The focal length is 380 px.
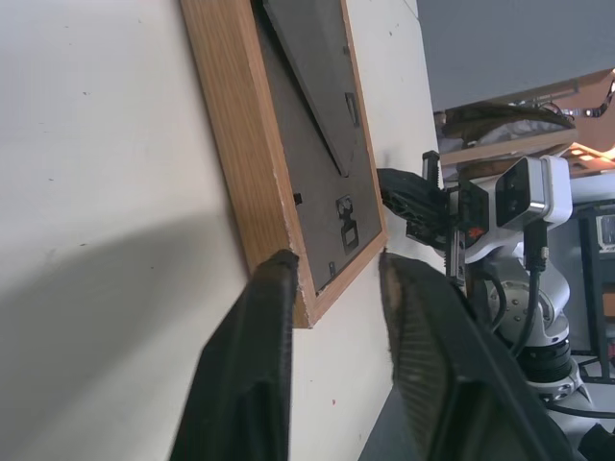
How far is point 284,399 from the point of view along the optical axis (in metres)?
0.068

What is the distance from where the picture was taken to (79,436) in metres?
0.092

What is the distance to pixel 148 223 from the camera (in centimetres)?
11.6

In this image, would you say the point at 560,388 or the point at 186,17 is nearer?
the point at 186,17

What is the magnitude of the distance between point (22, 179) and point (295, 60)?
10.6cm

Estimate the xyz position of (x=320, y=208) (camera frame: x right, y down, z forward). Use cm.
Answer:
(0.6, -1.1, 16.7)

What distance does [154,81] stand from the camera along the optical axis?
0.403 ft

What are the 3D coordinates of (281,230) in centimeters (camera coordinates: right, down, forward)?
(-0.9, -0.1, 14.0)

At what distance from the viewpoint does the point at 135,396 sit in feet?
0.347

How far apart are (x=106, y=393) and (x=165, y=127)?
0.270ft

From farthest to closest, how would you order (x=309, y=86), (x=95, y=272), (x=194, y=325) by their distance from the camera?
(x=309, y=86) → (x=194, y=325) → (x=95, y=272)

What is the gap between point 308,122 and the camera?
16.3cm

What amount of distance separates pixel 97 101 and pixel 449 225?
0.247 meters

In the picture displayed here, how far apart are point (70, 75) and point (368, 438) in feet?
0.820

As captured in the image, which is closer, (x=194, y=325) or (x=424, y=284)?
(x=424, y=284)

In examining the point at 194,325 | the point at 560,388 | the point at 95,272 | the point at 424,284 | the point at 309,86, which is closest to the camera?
the point at 424,284

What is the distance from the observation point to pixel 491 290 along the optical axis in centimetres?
32.9

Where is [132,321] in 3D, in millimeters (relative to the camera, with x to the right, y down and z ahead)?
(-50, 25, 108)

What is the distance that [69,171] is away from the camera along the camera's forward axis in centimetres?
9.7

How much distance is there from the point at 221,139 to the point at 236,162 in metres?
0.010

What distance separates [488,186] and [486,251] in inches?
1.95

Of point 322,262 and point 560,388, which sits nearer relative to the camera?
point 322,262

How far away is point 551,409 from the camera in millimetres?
349
